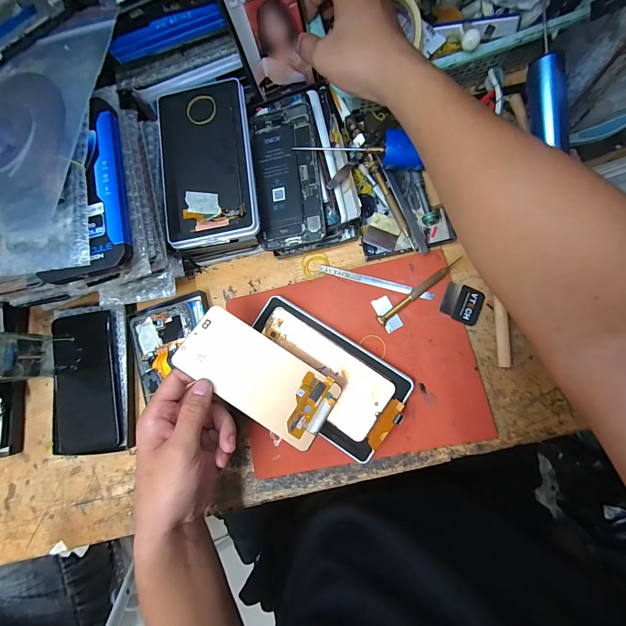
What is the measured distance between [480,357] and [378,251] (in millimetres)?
157

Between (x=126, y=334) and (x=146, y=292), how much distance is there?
6.5cm

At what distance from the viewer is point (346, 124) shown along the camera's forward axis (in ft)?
1.182

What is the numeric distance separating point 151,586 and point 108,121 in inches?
15.64

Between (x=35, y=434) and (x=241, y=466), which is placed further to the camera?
(x=35, y=434)

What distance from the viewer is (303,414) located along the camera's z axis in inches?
11.66

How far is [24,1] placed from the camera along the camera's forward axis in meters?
0.295

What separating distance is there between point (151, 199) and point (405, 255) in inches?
11.20

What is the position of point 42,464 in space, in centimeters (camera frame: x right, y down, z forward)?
(-33.2, 18.6, 38.6)

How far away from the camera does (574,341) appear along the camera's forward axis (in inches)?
7.55

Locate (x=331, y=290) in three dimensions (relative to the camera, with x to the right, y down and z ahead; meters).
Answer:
(0.021, -0.026, 0.362)

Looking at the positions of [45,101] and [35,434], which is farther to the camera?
[35,434]

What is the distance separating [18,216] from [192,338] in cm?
17.2

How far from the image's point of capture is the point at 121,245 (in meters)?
0.272

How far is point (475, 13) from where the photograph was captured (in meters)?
0.352

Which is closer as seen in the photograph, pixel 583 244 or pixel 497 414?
pixel 583 244

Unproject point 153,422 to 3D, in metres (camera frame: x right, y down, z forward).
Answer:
(-0.136, 0.093, 0.268)

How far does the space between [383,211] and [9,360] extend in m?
0.442

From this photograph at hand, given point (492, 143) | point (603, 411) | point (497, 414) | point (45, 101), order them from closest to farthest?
point (603, 411), point (492, 143), point (45, 101), point (497, 414)

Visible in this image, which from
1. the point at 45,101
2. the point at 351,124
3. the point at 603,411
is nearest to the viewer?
the point at 603,411

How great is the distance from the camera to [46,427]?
15.39 inches

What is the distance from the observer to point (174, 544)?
10.11 inches

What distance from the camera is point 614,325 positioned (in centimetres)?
17.6
